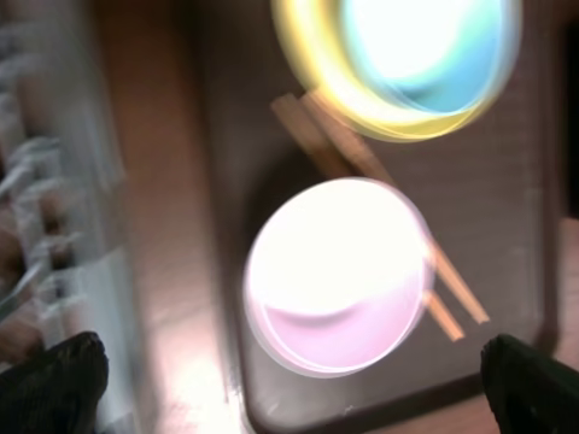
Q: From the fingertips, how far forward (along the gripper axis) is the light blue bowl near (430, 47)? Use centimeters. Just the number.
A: 25.2
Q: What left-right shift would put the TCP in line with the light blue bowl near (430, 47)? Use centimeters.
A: 10.6 to the right
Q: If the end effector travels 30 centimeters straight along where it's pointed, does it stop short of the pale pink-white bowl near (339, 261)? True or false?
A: False.
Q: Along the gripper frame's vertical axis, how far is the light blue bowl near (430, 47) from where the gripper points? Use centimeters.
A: 5.8 up
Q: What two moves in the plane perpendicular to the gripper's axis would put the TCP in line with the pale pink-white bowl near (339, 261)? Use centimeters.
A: 3.5 to the right / 7.7 down
